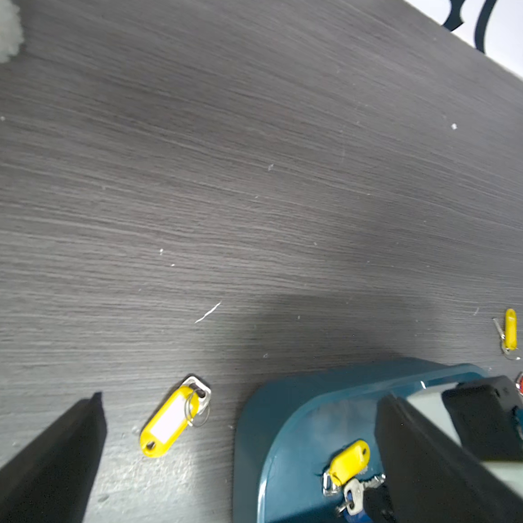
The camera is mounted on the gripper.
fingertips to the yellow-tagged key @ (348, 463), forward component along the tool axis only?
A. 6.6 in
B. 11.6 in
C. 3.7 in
C.
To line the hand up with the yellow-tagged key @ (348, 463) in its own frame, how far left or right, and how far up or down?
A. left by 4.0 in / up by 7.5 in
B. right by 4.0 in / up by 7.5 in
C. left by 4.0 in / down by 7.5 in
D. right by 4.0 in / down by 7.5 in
D.
